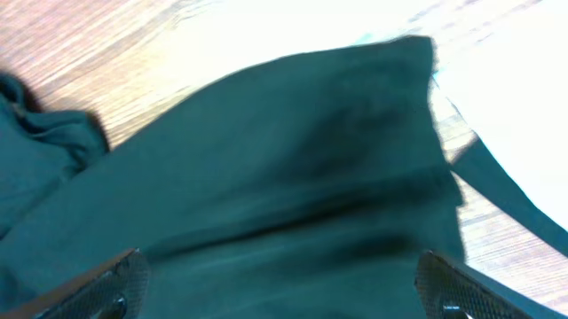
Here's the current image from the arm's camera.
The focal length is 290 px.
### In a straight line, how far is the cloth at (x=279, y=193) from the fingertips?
around 17.9 cm

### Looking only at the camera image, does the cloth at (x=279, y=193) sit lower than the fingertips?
no

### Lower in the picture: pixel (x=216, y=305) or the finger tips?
pixel (x=216, y=305)

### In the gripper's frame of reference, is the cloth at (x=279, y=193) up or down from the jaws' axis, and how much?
down 7.3 cm

